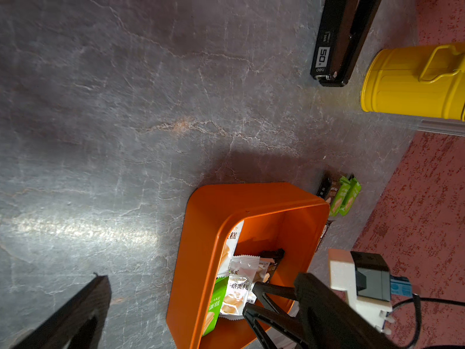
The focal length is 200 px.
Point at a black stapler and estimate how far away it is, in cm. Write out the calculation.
Position in the image: (341, 42)
Opposite edges: (318, 29), (362, 47)
Apparent size = √((362 − 318)² + (47 − 29)²) = 48 px
Actual size ≈ 5.2 cm
Distance from the camera = focal length × actual size / apparent size = 200 × 5.2 / 48 = 21.7 cm
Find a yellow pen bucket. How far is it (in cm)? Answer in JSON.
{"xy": [415, 85], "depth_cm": 26.3}
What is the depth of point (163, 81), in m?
0.148
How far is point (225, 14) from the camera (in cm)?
15.7
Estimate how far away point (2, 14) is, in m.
0.096
